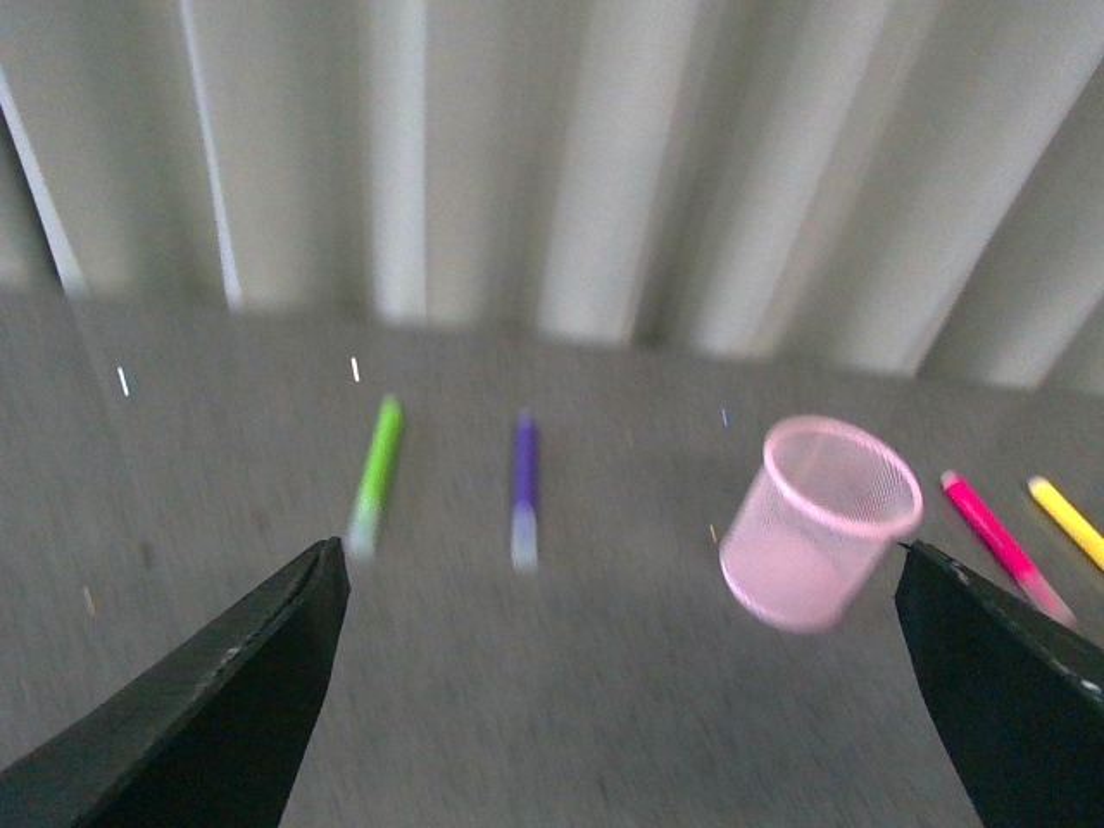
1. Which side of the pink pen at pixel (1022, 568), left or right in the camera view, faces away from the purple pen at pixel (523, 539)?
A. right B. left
A. right
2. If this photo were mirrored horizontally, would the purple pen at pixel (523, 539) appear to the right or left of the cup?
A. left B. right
B. right
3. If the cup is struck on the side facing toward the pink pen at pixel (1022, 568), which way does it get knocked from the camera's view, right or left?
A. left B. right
A. left
